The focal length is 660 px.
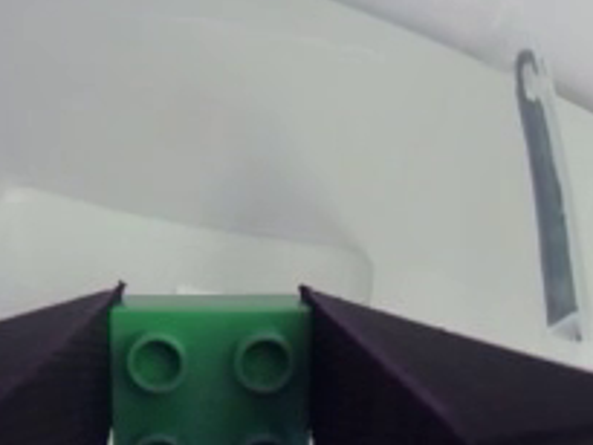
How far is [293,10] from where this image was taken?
27.1 centimetres

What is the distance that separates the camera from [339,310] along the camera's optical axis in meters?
0.090

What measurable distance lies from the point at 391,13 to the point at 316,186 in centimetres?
11.1

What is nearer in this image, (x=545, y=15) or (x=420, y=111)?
(x=420, y=111)

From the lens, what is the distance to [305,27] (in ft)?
0.910

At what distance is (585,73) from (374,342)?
1.615ft

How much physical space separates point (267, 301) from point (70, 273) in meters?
0.278

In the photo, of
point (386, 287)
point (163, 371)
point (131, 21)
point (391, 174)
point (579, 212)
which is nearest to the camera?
point (163, 371)

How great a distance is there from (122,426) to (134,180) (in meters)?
0.276

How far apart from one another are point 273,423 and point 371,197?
26.0 centimetres

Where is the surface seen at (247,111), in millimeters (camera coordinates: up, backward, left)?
(54, -315, 24)

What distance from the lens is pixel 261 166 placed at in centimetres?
34.3

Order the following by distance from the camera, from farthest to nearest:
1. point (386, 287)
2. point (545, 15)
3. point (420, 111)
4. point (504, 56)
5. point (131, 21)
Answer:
point (545, 15), point (386, 287), point (420, 111), point (131, 21), point (504, 56)

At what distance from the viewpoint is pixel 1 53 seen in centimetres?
29.9

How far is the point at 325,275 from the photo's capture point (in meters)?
0.377

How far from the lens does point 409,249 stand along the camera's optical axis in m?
0.388

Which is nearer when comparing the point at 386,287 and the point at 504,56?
the point at 504,56

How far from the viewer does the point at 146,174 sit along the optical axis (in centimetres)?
35.6

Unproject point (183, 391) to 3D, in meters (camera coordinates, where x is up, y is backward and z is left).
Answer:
(-0.027, -0.099, 0.017)

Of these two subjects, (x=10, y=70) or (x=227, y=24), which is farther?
(x=10, y=70)

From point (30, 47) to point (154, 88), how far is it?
6.6cm

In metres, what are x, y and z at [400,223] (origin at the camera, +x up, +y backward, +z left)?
(-0.002, -0.368, -0.059)

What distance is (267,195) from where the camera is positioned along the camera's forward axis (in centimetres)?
35.8
